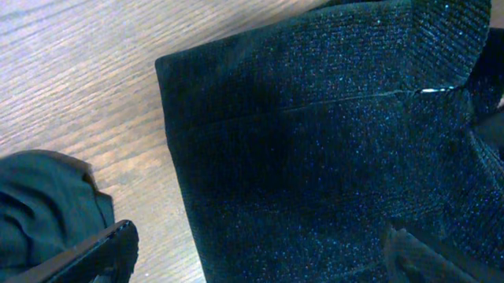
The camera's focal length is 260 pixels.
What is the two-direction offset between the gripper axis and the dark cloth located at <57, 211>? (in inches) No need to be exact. left: 7 in, then down: 3 in
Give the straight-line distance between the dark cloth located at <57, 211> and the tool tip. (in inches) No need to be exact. about 9 in
